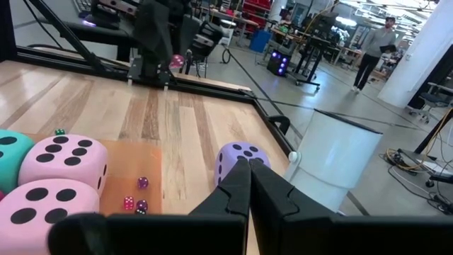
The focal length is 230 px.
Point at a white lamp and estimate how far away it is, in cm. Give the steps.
Position in the image: (330, 158)
Endpoints: (302, 141), (360, 174)
Apparent size = sqrt((360 - 302)**2 + (174 - 141)**2) = 67 px
True size ~ 9.9 cm
Depth = focal length * true size / apparent size = 230 * 9.9 / 67 = 34.0 cm
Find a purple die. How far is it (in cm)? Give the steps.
Position in the image: (239, 149)
Endpoints: (215, 166), (262, 150)
Apparent size = sqrt((262 - 215)**2 + (166 - 150)**2) = 50 px
True size ~ 9.1 cm
Depth = focal length * true size / apparent size = 230 * 9.1 / 50 = 41.9 cm
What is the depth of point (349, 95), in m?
4.996
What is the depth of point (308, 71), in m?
5.121
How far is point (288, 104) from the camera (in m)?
3.612
